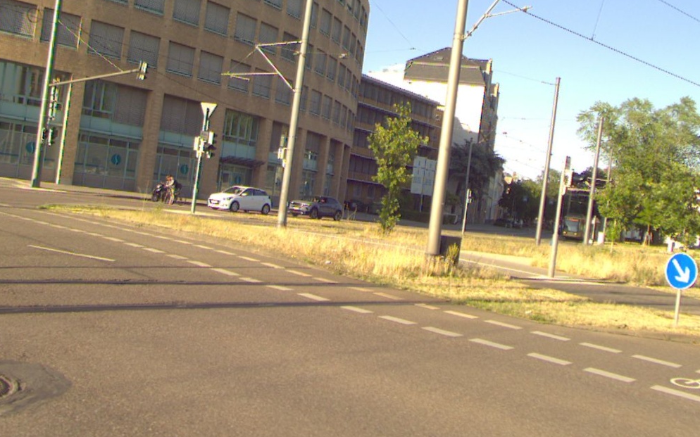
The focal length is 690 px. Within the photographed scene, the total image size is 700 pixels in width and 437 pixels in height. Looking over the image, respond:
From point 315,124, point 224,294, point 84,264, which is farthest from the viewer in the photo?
point 315,124

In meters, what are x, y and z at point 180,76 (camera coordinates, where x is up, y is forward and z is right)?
(9.58, 47.90, -11.89)

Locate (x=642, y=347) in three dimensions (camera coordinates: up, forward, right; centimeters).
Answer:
(-175, 1010, 414)

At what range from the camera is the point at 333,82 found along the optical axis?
64863 millimetres

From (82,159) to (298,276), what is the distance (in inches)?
1429

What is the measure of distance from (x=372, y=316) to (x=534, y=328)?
8.70ft

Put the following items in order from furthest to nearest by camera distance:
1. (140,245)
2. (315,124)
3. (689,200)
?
(315,124) → (689,200) → (140,245)

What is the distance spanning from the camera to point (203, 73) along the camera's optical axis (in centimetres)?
4956

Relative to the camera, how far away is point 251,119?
54.8 metres

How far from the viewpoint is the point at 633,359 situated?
28.9ft

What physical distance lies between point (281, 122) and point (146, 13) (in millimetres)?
14913

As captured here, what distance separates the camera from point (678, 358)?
9462 mm

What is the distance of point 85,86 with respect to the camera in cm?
4334

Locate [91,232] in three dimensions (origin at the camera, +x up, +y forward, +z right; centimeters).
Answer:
(-29, 1471, -553)

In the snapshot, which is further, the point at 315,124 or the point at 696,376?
the point at 315,124

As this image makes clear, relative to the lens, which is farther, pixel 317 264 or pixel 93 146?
pixel 93 146

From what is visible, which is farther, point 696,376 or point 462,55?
point 462,55

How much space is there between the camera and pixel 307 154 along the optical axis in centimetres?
6310

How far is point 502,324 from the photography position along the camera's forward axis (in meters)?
10.4

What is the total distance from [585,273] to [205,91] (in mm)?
34115

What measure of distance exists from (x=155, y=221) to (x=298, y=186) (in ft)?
135

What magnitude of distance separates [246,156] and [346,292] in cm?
4464

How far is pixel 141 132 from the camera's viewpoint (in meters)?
47.0
